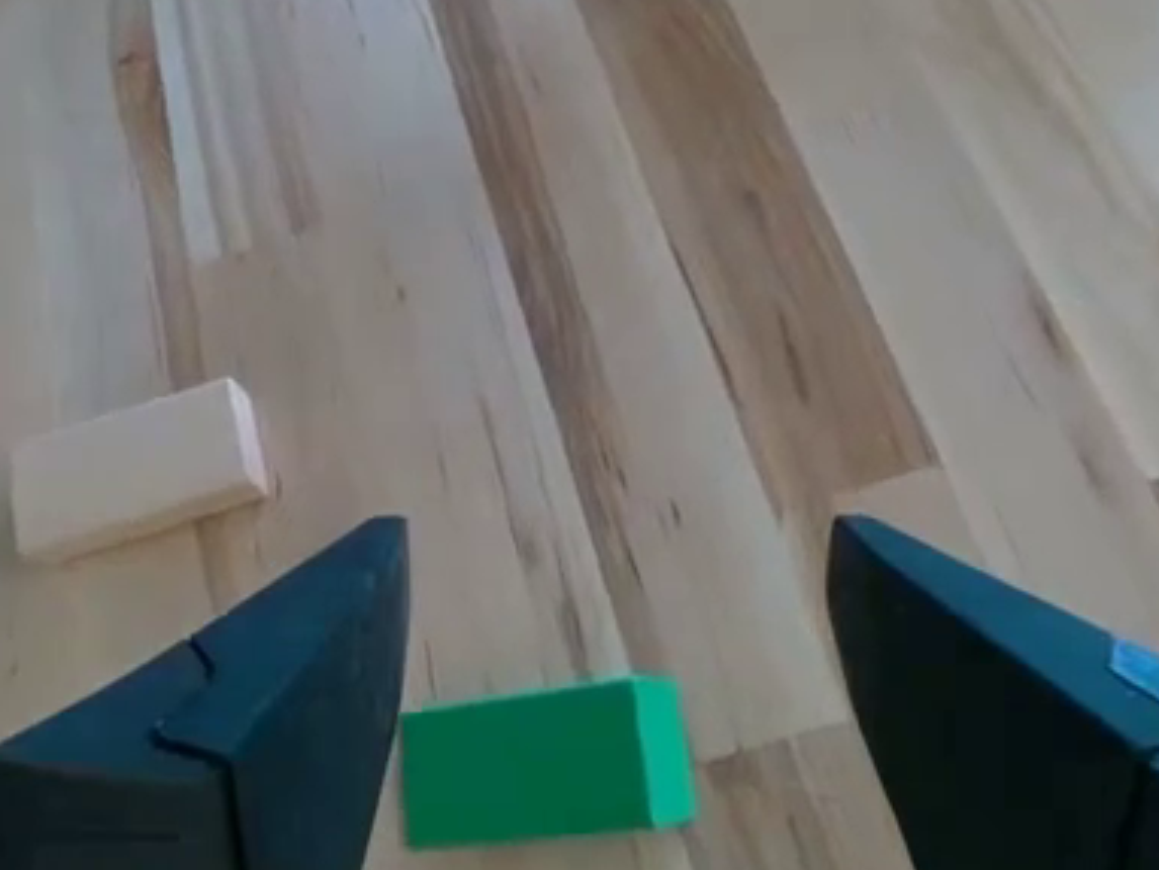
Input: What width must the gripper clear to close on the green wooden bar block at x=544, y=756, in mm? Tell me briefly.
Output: Something like 31 mm.
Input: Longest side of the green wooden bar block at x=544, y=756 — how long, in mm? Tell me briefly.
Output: Best guess, 64 mm.
